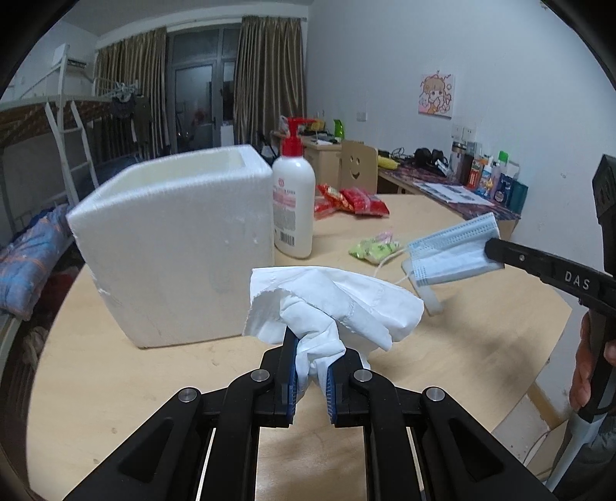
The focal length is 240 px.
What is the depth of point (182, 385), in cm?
17.8
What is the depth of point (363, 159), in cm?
98.9
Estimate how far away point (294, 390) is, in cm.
8.0
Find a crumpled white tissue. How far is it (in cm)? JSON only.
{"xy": [331, 305], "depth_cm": 10.8}
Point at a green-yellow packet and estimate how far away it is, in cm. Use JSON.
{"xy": [375, 247], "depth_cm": 34.4}
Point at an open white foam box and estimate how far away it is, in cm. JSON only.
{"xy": [173, 247], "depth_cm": 15.5}
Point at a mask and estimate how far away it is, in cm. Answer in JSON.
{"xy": [454, 251], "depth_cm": 18.4}
